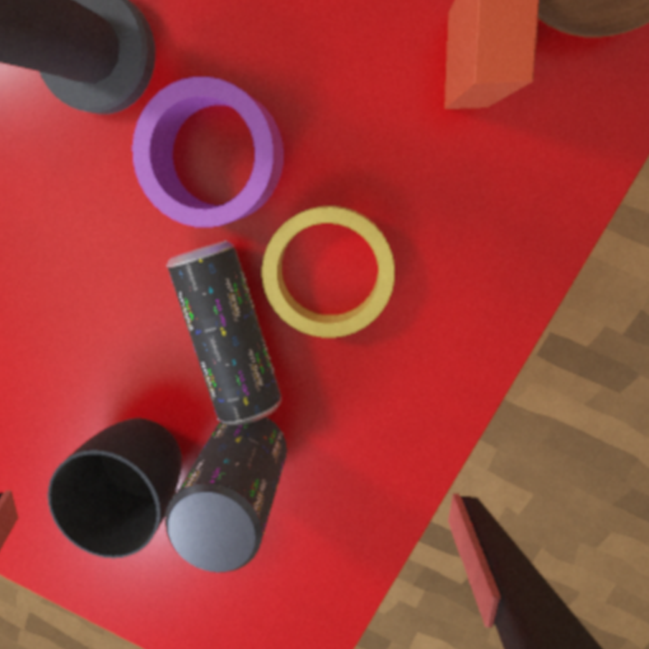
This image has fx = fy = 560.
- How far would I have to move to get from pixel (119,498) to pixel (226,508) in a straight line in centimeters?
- 18.0 cm
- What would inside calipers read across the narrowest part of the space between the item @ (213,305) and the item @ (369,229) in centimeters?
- 1.3 cm
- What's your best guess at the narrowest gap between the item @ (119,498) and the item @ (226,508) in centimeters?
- 2.1 cm
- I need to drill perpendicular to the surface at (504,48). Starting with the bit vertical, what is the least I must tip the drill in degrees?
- 0°
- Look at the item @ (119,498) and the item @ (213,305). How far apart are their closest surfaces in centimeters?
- 5.4 cm
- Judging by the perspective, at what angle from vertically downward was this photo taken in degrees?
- 16°
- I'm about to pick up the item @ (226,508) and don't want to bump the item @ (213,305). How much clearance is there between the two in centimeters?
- 0.6 cm
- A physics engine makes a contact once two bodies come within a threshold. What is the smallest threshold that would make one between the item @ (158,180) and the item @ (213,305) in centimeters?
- 1.4 cm
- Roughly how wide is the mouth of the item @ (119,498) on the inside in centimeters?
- 8.7 cm
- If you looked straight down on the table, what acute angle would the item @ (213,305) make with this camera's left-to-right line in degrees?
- 74°
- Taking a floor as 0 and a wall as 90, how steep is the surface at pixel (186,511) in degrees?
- 0°
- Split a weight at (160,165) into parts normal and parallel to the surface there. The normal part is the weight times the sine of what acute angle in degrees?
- 0°
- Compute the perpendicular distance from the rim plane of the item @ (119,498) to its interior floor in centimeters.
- 7.2 cm
